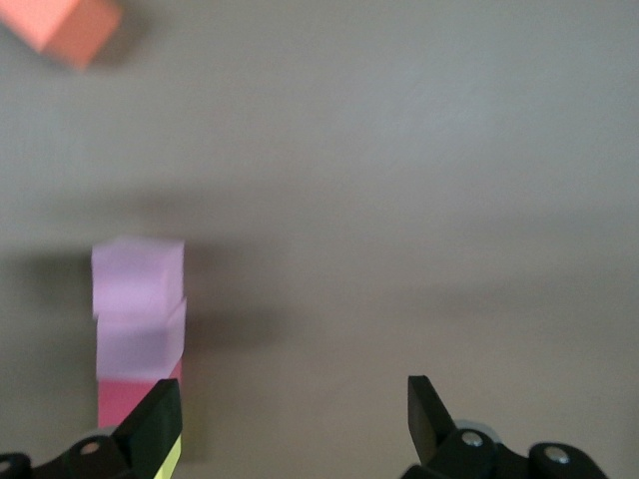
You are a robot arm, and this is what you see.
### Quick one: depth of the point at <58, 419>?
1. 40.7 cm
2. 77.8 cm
1

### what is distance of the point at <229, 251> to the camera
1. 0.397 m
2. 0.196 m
1

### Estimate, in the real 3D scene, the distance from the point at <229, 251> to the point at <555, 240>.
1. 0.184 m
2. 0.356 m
2

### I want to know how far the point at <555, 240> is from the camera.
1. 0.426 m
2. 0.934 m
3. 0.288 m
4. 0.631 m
1

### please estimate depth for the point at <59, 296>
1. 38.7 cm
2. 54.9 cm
1

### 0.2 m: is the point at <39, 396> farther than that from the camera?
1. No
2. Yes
2

